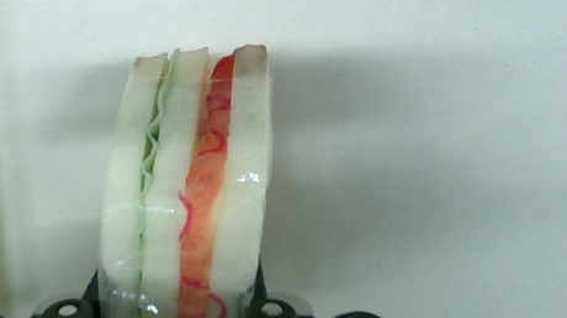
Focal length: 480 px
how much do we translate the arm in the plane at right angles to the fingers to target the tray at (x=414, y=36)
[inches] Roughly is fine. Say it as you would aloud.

Four inches right; three inches up

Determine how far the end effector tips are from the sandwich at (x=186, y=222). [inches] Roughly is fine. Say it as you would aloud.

Two inches

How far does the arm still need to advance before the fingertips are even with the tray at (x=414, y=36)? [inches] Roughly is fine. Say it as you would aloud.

Two inches

